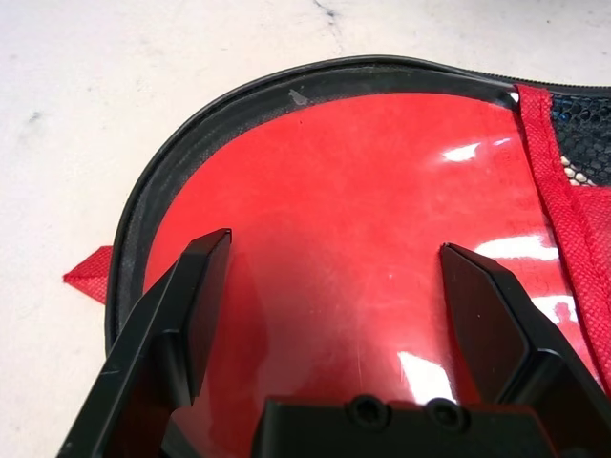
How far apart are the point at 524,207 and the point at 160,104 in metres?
0.17

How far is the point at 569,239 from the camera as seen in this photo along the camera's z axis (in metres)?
0.12

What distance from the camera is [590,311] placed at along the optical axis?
0.12 m

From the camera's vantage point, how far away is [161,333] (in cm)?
7.8

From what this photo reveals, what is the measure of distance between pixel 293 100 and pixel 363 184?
5.0 cm

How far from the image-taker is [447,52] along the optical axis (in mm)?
184

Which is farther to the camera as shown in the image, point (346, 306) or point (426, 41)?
point (426, 41)

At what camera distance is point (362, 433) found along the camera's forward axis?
0.06 metres

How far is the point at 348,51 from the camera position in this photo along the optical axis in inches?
7.54

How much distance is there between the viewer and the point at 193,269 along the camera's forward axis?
9.8cm

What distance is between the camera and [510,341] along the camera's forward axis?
0.283ft

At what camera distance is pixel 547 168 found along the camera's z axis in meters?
0.13

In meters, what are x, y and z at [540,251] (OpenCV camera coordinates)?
(0.078, 0.007, 0.124)

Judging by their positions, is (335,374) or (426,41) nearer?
(335,374)

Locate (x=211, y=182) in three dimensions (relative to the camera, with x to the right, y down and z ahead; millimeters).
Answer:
(-37, -19, 147)

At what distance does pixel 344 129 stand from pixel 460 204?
5.2 centimetres

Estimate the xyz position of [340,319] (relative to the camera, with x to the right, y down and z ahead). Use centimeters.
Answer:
(1.1, 2.9, 12.3)

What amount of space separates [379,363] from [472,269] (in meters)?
0.04

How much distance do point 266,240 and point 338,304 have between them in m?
0.03

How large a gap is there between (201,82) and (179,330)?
0.15 metres
